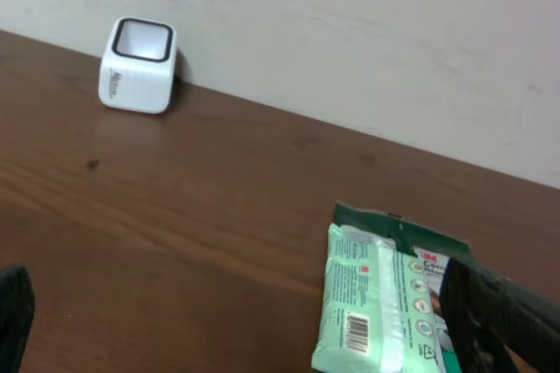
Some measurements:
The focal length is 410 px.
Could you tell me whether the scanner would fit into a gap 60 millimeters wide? No
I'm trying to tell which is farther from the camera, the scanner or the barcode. scanner
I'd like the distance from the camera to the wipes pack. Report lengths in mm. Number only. 288
